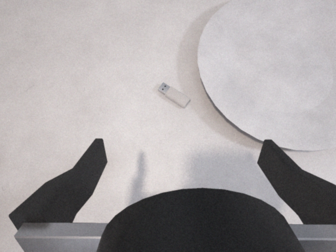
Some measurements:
<question>What is the Euclidean distance between the plate at (274, 70) and point (214, 151)?
(a) 8.9 inches
(b) 5.4 inches</question>
<answer>(b) 5.4 inches</answer>
<question>Find the distance between the USB stick at (174, 95) and point (57, 173).
(a) 3.2 inches
(b) 6.5 inches</question>
<answer>(b) 6.5 inches</answer>
<question>What's the distance from my viewpoint to the plate at (274, 70)?
(a) 50.5 inches
(b) 9.4 inches
(c) 28.9 inches
(d) 16.5 inches</question>
<answer>(b) 9.4 inches</answer>
<question>In the actual world, point (182, 92) is how far from point (22, 24)?
(a) 10.3 inches
(b) 16.7 inches</question>
<answer>(a) 10.3 inches</answer>
<question>Compute the depth of point (182, 92) in camera coordinates.
(a) 9.3 inches
(b) 15.5 inches</question>
<answer>(a) 9.3 inches</answer>
<question>Taking 7 inches as the threshold, is the USB stick at (174, 95) beyond it from the camera?
(a) Yes
(b) No</question>
<answer>(a) Yes</answer>
